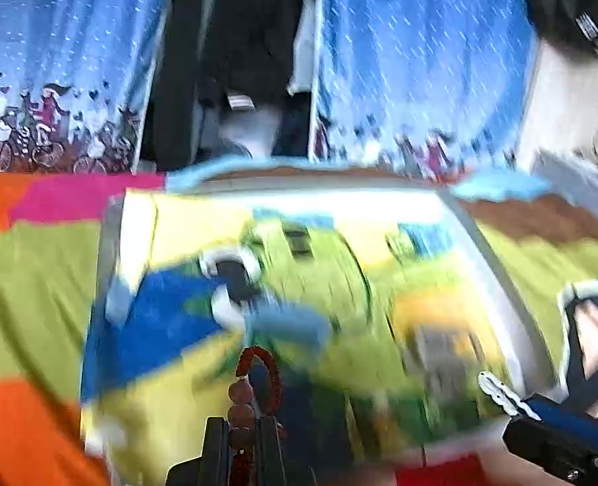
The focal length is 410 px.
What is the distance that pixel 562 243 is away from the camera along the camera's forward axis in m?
0.525

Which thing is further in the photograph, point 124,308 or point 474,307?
point 474,307

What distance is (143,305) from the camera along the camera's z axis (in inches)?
11.41

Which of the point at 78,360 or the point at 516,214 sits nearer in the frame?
the point at 78,360

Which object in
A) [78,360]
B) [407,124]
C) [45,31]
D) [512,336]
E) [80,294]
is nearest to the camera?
[78,360]

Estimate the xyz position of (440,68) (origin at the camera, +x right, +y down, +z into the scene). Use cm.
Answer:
(40.4, -50.0, 101.6)

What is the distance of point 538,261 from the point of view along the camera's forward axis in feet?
1.522

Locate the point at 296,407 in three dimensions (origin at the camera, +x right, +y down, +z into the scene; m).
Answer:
(0.000, 0.110, 0.258)

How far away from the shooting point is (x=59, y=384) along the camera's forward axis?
238 millimetres

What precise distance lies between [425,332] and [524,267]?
9.34 inches

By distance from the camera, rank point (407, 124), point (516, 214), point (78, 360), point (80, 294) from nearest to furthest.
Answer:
1. point (78, 360)
2. point (80, 294)
3. point (516, 214)
4. point (407, 124)

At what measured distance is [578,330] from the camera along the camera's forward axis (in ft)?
1.309

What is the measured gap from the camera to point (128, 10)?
815mm

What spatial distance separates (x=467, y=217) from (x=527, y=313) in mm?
122

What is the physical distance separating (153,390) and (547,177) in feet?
4.421

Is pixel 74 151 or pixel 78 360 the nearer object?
pixel 78 360

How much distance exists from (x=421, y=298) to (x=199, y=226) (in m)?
0.208

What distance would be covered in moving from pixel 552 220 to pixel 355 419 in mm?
531

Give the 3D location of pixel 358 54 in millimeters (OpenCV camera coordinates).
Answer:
(169, -499, 980)

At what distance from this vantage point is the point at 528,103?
1126mm

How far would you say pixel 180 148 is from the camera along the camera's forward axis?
3.513 feet

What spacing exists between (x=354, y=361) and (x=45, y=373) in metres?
0.234

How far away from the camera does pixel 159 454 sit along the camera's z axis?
0.212 m
